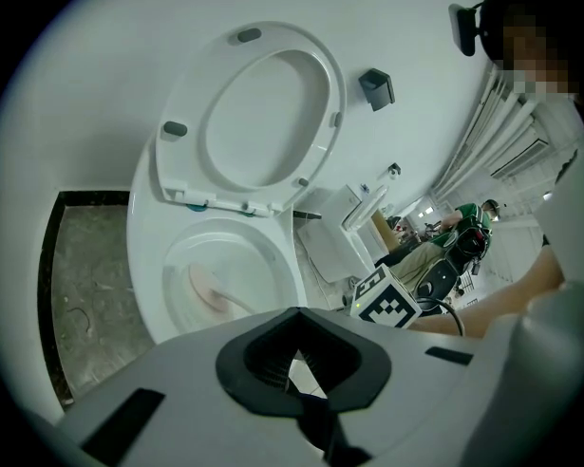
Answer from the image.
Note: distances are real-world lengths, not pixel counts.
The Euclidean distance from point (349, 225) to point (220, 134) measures 98 centimeters.
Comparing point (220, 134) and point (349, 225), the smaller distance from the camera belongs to point (220, 134).
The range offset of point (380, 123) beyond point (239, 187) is 43 centimeters.
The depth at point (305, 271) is 112 centimeters.
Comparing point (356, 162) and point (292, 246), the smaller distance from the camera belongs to point (292, 246).
